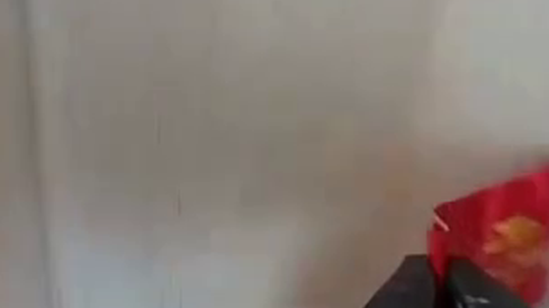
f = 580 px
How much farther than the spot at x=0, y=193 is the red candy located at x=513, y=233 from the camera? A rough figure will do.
0.03m

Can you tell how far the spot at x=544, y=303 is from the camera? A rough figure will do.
0.15m

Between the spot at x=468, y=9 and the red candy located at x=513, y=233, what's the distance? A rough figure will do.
0.06m

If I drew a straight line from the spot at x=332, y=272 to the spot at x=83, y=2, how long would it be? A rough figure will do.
0.07m

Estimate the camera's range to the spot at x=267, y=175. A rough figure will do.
0.12m

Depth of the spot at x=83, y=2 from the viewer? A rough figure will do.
0.11m

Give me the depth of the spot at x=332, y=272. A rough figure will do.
0.13m

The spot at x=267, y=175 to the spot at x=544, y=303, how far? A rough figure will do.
0.09m

